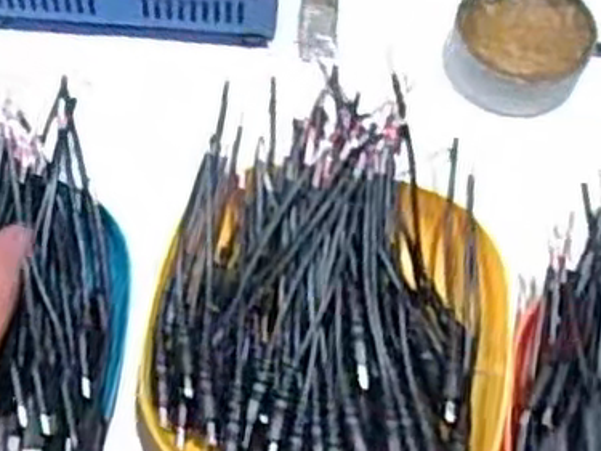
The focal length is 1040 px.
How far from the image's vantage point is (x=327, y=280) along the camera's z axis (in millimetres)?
407

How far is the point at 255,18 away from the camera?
0.488m

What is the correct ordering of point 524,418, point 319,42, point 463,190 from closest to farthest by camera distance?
1. point 524,418
2. point 463,190
3. point 319,42

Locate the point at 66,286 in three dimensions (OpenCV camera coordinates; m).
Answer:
(-0.092, 0.024, 0.405)

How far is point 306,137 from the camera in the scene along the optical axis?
0.425m

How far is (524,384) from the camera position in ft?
1.304

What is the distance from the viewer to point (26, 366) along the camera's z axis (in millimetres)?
386

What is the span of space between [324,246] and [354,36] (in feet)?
0.455

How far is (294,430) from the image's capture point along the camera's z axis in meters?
0.383

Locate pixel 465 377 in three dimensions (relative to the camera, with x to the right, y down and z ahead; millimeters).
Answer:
(62, 58, 405)

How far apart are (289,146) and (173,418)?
12.1 cm

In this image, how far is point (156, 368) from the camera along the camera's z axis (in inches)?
15.58

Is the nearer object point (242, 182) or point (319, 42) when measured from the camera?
point (242, 182)

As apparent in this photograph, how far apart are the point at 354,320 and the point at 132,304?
0.088 m

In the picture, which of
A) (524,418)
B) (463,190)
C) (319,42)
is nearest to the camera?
(524,418)

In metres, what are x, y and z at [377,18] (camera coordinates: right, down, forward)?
(0.037, -0.102, 0.512)

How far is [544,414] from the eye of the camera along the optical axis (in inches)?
15.34

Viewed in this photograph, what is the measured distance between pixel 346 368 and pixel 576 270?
3.87 inches

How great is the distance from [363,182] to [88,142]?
0.115 meters

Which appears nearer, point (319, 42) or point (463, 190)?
point (463, 190)

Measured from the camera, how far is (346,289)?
0.407 m

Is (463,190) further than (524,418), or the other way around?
(463,190)

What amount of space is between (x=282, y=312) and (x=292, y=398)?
0.034 m
